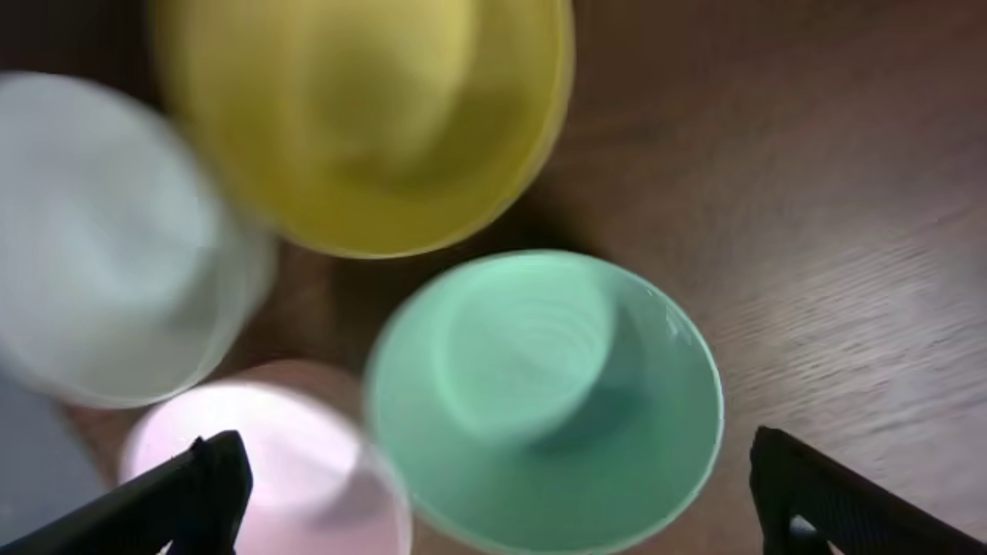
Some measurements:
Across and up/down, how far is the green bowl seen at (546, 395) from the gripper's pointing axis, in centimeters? Go 2.4 centimeters to the right and 6.7 centimeters down.
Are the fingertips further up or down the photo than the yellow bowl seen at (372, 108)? In the photo, the fingertips appear further down.
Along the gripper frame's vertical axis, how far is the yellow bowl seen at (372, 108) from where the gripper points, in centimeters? You'd move 4.9 centimeters up.
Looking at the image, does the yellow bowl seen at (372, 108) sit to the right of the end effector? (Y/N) N
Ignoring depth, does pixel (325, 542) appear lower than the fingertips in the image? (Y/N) Y.
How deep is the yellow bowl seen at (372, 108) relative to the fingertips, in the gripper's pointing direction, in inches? That'd be 5.2 inches.
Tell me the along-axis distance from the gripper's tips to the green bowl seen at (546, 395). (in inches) 4.1 inches from the fingertips.
